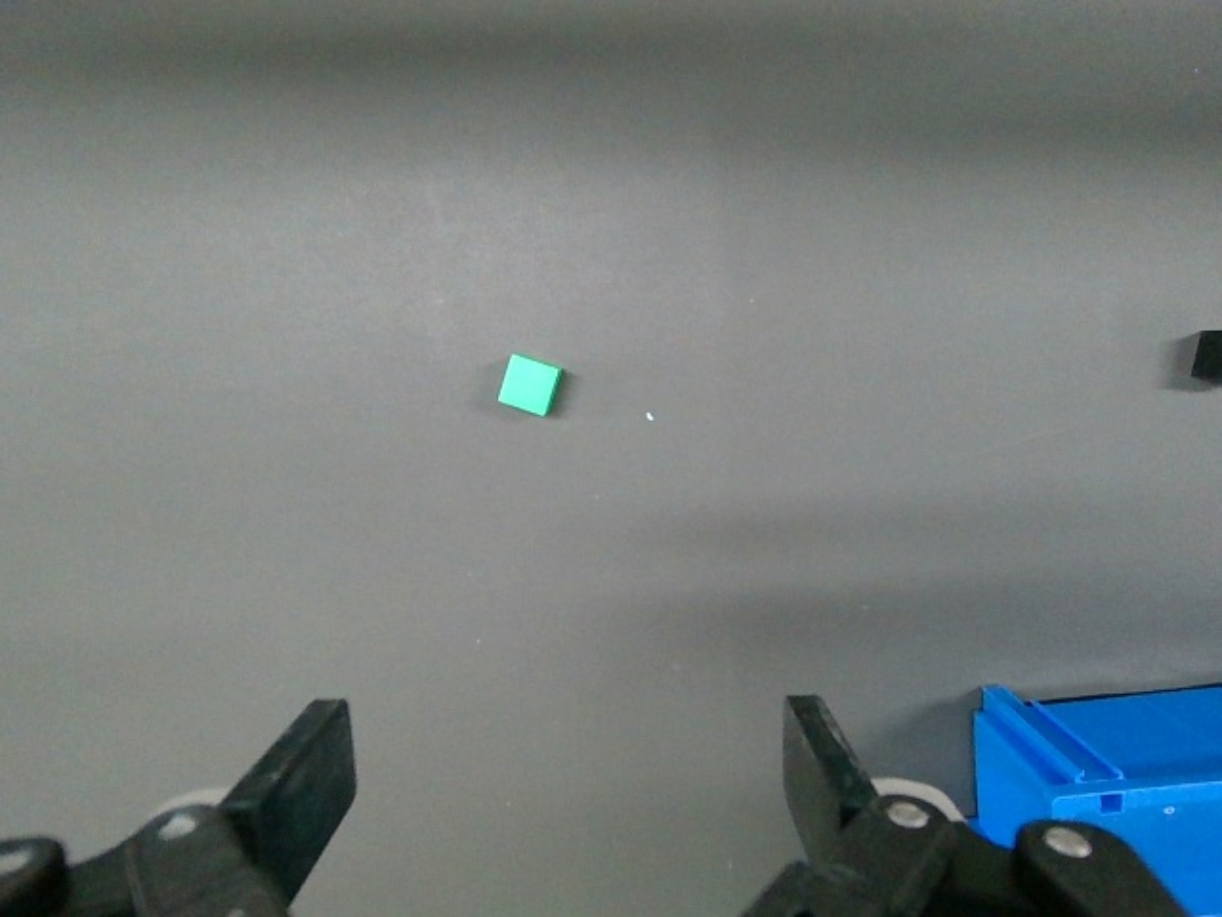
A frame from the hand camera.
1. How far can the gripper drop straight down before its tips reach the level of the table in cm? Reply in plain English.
The drop is 41.1 cm.
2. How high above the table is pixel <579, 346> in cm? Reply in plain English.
Its height is 0.0 cm.
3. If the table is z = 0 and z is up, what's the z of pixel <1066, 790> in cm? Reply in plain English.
It's 13.8 cm up.
